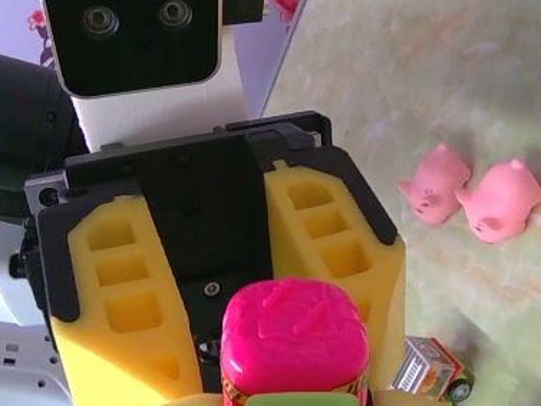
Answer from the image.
Determine whether the grey block seen at (x=434, y=369) or the spot at (x=380, y=134) is closer to the camera. Format: JSON

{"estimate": "grey block seen at (x=434, y=369)"}

Is the pigs seen at (x=502, y=201) nearer than 0.6 m to the camera or not? Format: JSON

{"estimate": true}

Tell me how much more distant the spot at (x=313, y=22) is than the spot at (x=220, y=79). Measure in meters. Format: JSON

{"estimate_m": 0.421}

what is distance between the pigs seen at (x=502, y=201) and the grey block seen at (x=434, y=369)
Measure in meters. Format: JSON

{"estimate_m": 0.094}

what is distance of the spot at (x=370, y=142) to the camera
Measure in meters. Format: JSON

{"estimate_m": 0.440}

How far is the spot at (x=425, y=36) from me, looking through this camera, in meters? Format: JSON

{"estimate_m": 0.408}

Of the two, the spot at (x=319, y=19) and the spot at (x=238, y=324), which one is farther back? Format: JSON

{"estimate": "spot at (x=319, y=19)"}

What distance is there between the spot at (x=425, y=36) and the spot at (x=319, y=19), in meters? Format: JSON

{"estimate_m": 0.188}

